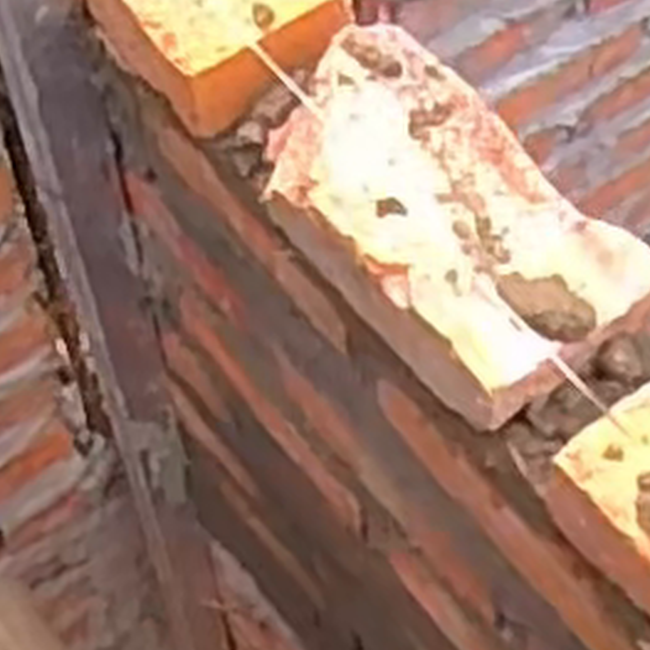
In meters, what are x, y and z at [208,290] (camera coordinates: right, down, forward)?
(-0.056, -0.017, 0.758)

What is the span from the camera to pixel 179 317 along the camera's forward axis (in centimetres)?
84.4

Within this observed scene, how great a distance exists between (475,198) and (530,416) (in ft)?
0.267

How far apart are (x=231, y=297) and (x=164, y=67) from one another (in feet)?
0.488

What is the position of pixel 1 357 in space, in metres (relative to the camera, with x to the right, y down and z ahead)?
(-0.192, 0.019, 0.936)

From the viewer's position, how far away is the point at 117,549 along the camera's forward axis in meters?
1.210

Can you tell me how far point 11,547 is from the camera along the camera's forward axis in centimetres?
111.7

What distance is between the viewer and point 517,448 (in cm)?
53.4

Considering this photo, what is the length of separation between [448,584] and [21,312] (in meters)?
0.356

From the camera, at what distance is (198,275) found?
2.494 ft

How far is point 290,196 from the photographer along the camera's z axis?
0.578m

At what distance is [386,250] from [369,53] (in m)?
0.094

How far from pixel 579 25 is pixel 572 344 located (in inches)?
24.63

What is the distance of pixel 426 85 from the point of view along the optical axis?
583 millimetres

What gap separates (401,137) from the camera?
571 mm

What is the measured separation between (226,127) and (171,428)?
400mm

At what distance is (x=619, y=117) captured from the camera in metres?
1.251

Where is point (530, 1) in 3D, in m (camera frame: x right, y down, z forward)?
(0.139, -0.219, 1.031)
